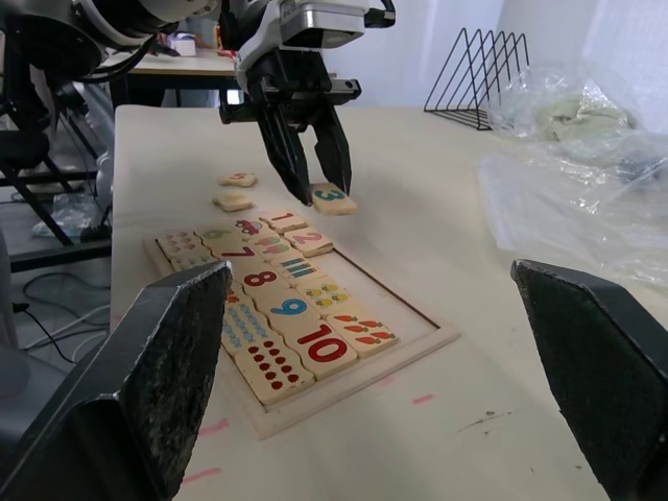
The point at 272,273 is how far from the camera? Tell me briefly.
That's 27 cm.

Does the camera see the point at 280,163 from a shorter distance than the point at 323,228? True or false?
True.

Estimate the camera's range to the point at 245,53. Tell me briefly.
About 28 cm from the camera.

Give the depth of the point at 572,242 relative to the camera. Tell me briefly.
34 cm, roughly.

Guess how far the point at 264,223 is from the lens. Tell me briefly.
That's 34 cm.

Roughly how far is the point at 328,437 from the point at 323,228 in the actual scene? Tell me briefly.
That's roughly 20 cm.

